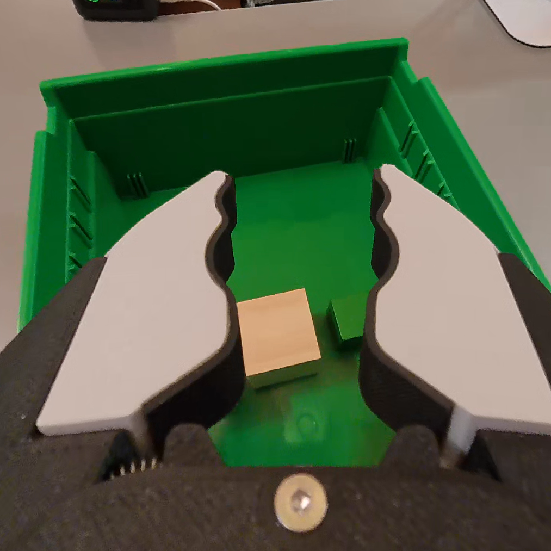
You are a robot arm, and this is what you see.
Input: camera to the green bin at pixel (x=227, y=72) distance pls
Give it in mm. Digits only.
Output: 242
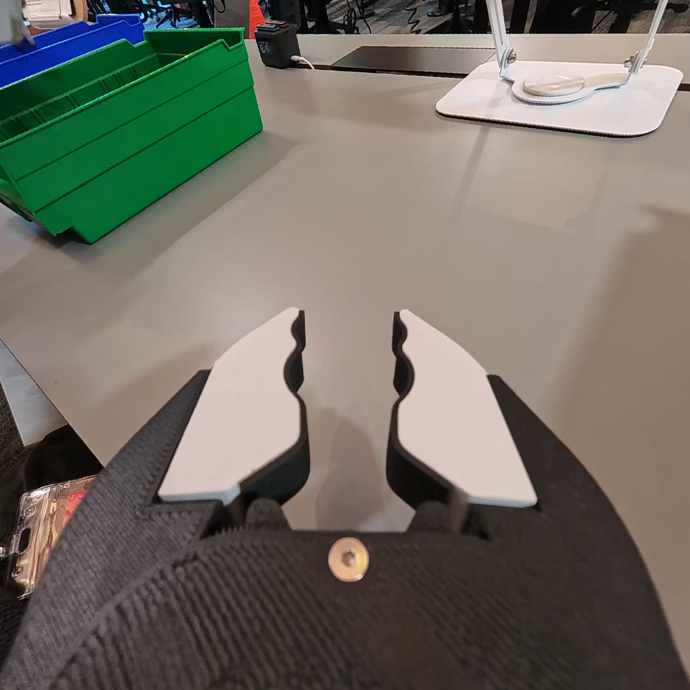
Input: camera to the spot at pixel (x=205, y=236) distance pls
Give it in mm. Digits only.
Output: 319
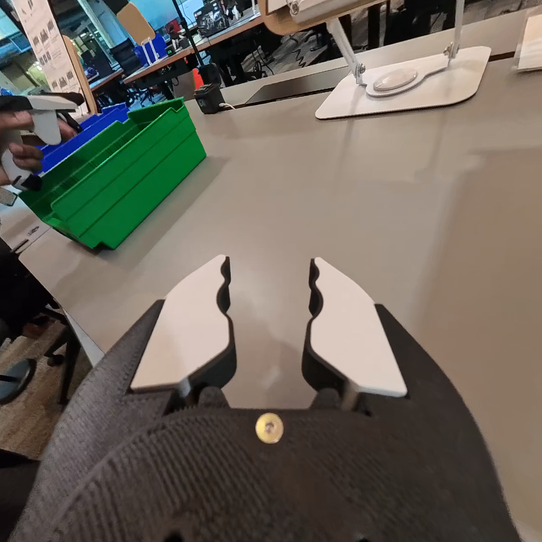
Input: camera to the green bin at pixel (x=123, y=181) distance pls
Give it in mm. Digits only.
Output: 359
